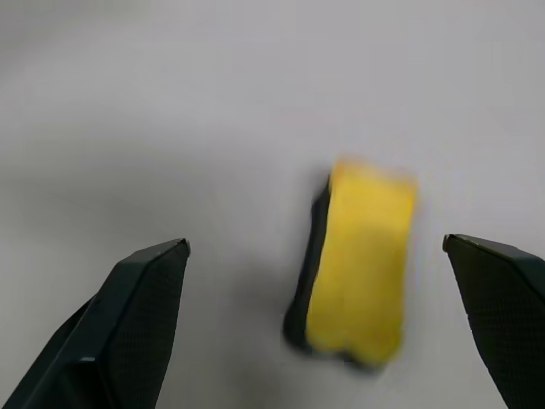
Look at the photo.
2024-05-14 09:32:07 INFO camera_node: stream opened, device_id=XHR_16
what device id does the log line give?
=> XHR_16
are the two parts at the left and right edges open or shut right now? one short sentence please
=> they're open, with a wide gap between them.
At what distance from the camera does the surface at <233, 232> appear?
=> approximately 16.8cm
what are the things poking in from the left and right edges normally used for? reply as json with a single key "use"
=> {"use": "gripping and picking up objects"}
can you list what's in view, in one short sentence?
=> there's a blurry yellow and black block on a pale grey surface, plus two black gripper jaws.
